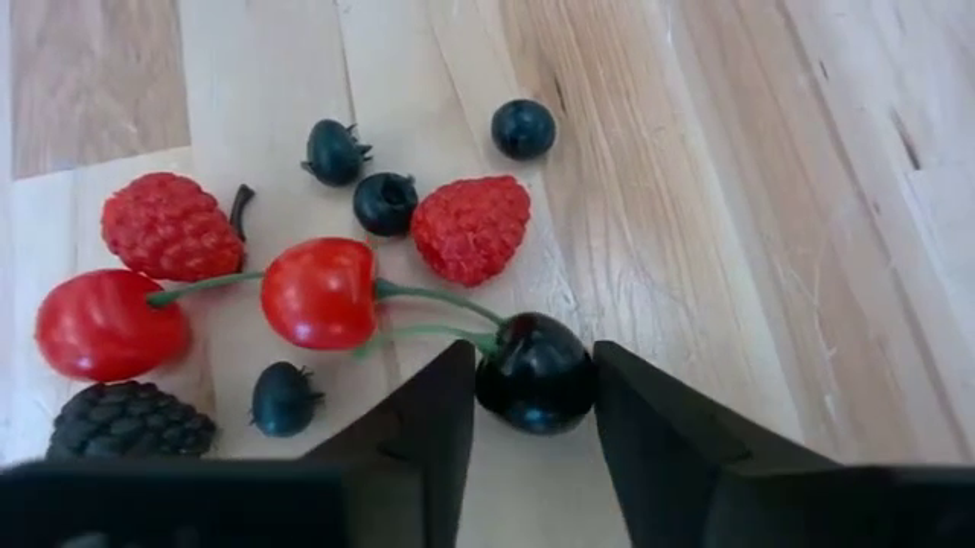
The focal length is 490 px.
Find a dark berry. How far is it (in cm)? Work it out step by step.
Position in the image: (523, 122)
Edge pixels: (491, 129), (555, 129)
Size in the image = 555 - 491 = 64 px
Physical size: about 1.5 cm
Depth = focal length * physical size / size in the image = 490 * 1.5 / 64 = 11.5 cm
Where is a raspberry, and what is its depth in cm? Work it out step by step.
Position in the image: (168, 230)
Edge pixels: (172, 174), (172, 279)
Size in the image = 279 - 174 = 105 px
Physical size: about 2.4 cm
Depth = focal length * physical size / size in the image = 490 * 2.4 / 105 = 11.2 cm
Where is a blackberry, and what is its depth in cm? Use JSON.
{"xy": [124, 419], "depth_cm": 9.7}
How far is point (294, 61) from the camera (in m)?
0.132
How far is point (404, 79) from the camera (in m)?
0.130
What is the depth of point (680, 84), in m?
0.129
